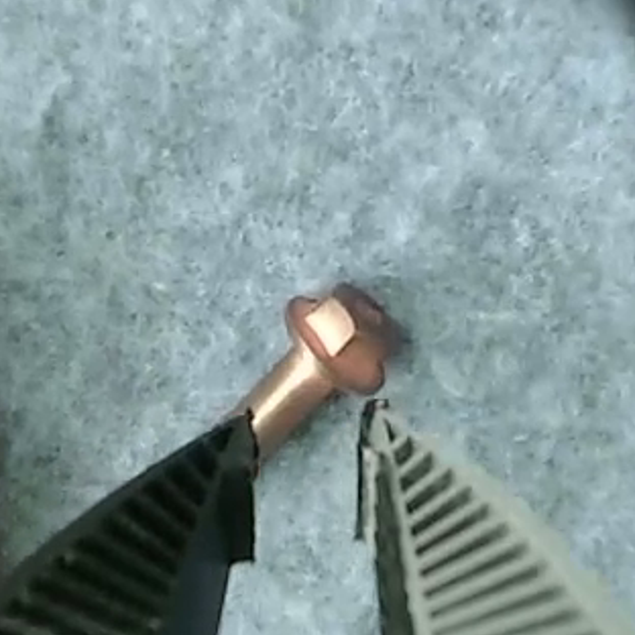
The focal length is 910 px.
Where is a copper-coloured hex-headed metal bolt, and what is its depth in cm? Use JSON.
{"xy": [342, 332], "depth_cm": 14.3}
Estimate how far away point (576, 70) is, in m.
0.141
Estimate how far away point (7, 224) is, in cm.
15.6
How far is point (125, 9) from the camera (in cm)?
14.2
